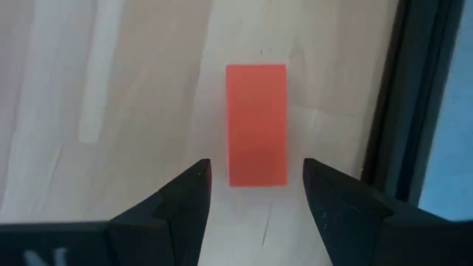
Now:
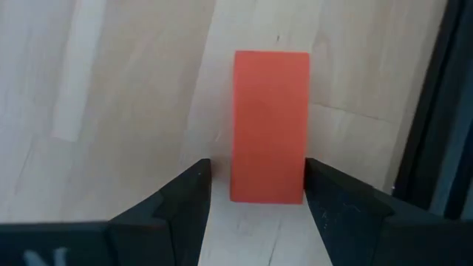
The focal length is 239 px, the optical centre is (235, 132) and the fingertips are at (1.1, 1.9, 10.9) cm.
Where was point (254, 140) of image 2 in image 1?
[245, 137]
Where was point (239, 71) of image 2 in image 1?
[230, 82]
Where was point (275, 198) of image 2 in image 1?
[264, 181]
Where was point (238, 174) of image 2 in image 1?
[233, 164]
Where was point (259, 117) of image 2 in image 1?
[248, 118]
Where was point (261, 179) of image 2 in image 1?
[252, 167]
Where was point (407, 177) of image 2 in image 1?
[372, 160]
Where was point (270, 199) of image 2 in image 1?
[260, 182]
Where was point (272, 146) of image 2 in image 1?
[259, 141]
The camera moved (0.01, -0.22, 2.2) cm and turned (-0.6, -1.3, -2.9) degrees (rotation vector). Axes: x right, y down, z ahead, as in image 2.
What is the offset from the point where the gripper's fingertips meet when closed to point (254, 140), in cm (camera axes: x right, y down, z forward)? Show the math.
Match in image 1: (245, 137)
Lens distortion: small
Without the rotation = (245, 137) rotated by (0.6, 1.3, 2.9) degrees = (250, 135)
Parallax in y = 135 - 140 = -5 px, too small to triangulate
Depth ≈ 9.1 cm
Right of the camera = (x - centre x) × depth / focal length = (254 - 235) × 9.1 / 239 = 0.7 cm
Down from the camera = (y - centre y) × depth / focal length = (140 - 132) × 9.1 / 239 = 0.3 cm
From the fingertips = (right, down, depth) - fingertips = (0.7, 0.3, 9.1) - (1.1, 1.9, 10.9) = (-0.4, -1.6, -1.8) cm
Would the fingertips close on that exact spot? no
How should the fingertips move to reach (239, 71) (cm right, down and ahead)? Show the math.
Match in image 1: (230, 82)
Lens distortion: small
Without the rotation = (230, 82) rotated by (0.6, 1.3, 2.9) degrees = (238, 79)
Parallax in y = 79 - 71 = 8 px, too small to triangulate
Depth ≈ 9.0 cm
Right of the camera = (x - centre x) × depth / focal length = (239 - 235) × 9.0 / 239 = 0.2 cm
Down from the camera = (y - centre y) × depth / focal length = (71 - 132) × 9.0 / 239 = -2.3 cm
From the fingertips = (right, down, depth) - fingertips = (0.2, -2.3, 9.0) - (1.1, 1.9, 10.9) = (-0.9, -4.2, -1.9) cm
Would the fingertips close on that exact spot? no
